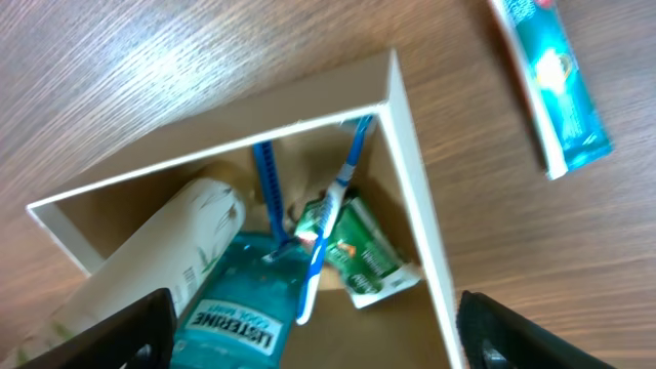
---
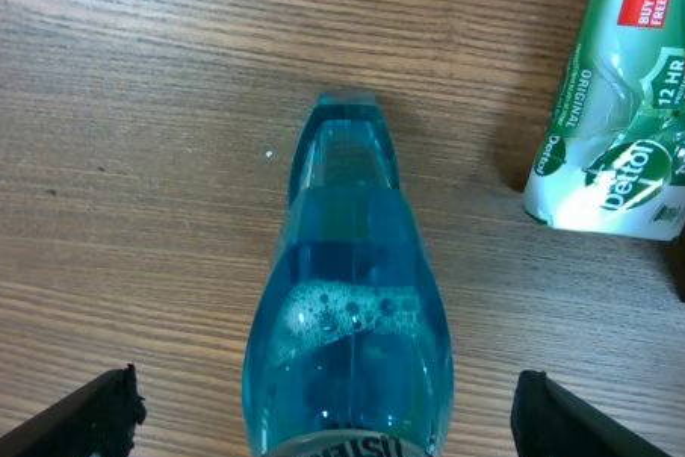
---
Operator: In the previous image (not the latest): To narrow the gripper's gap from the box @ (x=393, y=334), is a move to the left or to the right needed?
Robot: right
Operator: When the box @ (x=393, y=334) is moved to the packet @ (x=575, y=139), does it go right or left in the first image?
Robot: right
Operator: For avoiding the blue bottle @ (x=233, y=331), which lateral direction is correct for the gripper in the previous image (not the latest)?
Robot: right
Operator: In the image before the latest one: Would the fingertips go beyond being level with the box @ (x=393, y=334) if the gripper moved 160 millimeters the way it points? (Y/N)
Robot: Y.
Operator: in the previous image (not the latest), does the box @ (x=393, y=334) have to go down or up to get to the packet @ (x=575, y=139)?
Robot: up
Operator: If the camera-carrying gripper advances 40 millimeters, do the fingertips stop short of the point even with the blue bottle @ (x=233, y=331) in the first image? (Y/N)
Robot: Y.
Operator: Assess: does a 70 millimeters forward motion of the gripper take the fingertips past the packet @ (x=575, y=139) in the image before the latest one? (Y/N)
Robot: N.
